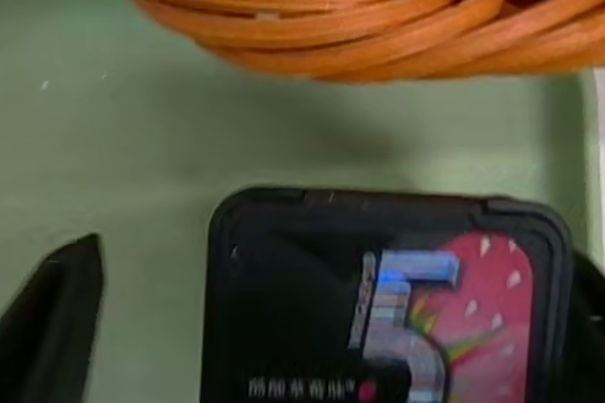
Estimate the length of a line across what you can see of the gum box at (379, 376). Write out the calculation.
Physical size ≈ 4.1 cm
Endpoints: (202, 368), (556, 385)
Size in pixels = sqrt((556 - 202)^2 + (385 - 368)^2) = 354 px
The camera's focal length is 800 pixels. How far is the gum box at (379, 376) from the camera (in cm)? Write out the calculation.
Depth = focal length * physical size / size in pixels = 800 * 4.1 / 354 = 9.3 cm
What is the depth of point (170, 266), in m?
0.18
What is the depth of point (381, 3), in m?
0.08
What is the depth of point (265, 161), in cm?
17.9
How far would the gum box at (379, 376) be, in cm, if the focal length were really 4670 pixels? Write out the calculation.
Depth = focal length * physical size / size in pixels = 4670 * 4.1 / 354 = 54.1 cm
